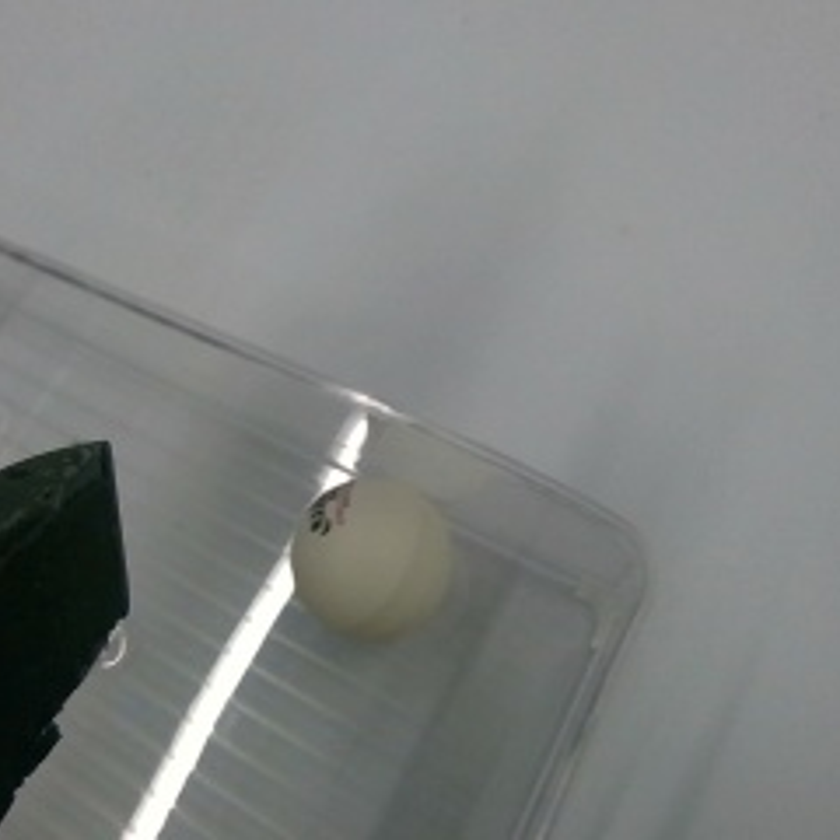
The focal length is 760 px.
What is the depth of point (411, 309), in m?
0.25
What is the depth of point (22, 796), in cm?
21.8
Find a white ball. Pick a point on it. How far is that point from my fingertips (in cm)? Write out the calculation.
Where the fingertips would meet: pixel (492, 470), depth ≈ 11.4 cm
White ball: pixel (372, 547), depth ≈ 17.8 cm
Forward = object depth - fingertip depth = 17.8 - 11.4 = 6.4 cm
Right of the fingertips ≈ -2.2 cm
Down from the fingertips ≈ 2.2 cm
Straight-line distance = √(forward² + right² + down²) = √(6.4² + (-2.2)² + 2.2²) = 7.1 cm
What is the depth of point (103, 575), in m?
0.08
